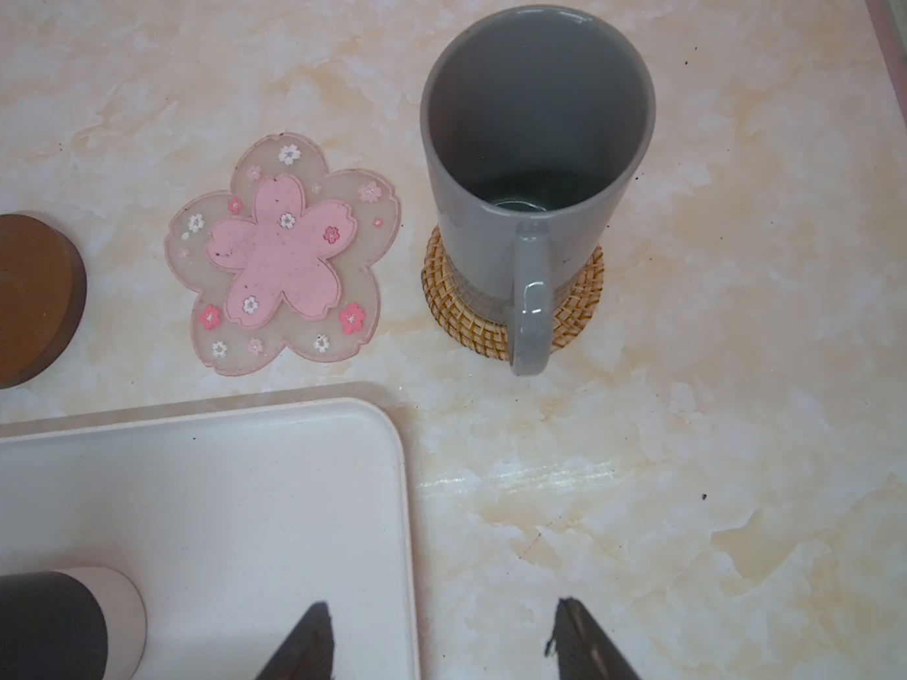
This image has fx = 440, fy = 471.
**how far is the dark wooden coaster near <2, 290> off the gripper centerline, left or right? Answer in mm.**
Left by 283 mm.

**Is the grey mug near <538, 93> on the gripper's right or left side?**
Right.

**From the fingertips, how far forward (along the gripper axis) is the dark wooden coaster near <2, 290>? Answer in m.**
0.221 m.

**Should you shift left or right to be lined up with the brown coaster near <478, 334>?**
Right.

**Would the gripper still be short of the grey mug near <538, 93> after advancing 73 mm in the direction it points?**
Yes.

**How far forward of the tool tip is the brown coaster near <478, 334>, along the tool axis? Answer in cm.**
17.9 cm.

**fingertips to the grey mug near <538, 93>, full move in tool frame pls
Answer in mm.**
Right by 44 mm, up by 104 mm, forward by 155 mm.

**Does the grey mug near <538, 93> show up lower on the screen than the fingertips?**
No.

